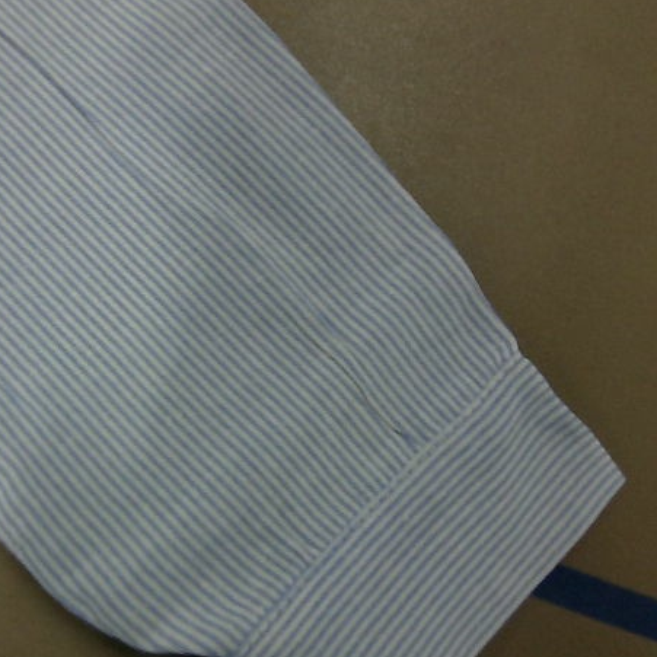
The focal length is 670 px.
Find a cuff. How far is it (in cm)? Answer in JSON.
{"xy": [421, 580], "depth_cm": 16.3}
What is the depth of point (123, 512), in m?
0.160
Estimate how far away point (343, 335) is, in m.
0.171
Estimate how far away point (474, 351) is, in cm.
17.3
